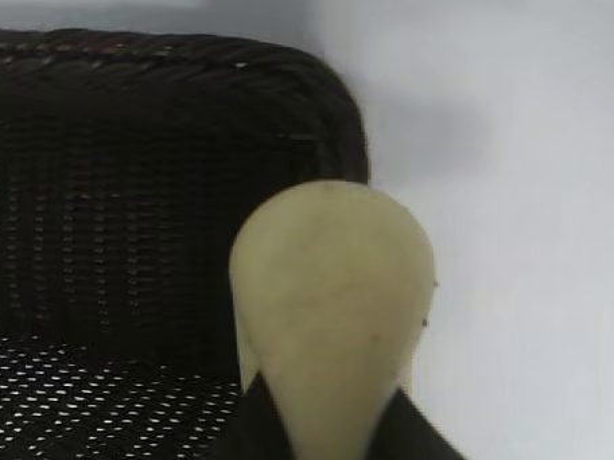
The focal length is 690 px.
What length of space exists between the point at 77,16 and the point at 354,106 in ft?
0.697

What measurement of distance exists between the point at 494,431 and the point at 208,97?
0.594 ft

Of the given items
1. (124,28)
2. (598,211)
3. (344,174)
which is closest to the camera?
(344,174)

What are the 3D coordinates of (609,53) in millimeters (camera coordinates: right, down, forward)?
(120, -70, 275)

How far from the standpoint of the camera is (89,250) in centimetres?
35.6

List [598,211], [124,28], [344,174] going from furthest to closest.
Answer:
[124,28]
[598,211]
[344,174]

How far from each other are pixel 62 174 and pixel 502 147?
22.0 centimetres

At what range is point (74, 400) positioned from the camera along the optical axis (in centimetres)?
32.7

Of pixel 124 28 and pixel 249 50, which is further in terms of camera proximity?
pixel 124 28

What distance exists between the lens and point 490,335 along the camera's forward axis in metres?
0.294

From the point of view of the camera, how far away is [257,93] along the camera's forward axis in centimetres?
22.0

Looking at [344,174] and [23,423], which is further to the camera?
[23,423]

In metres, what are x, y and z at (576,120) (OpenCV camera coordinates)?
(0.109, -0.044, 0.279)

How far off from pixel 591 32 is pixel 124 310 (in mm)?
249

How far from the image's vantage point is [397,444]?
8.4 cm

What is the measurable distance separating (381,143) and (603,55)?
3.75 inches

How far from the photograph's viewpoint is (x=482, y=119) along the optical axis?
11.49 inches

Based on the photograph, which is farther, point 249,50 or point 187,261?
point 187,261

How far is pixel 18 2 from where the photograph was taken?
0.372m

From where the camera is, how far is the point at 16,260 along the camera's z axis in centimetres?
37.4

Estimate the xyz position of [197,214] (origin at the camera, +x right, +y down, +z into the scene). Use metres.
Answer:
(-0.053, -0.007, 0.336)

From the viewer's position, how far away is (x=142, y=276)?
0.348 m

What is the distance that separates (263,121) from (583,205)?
13.4 centimetres
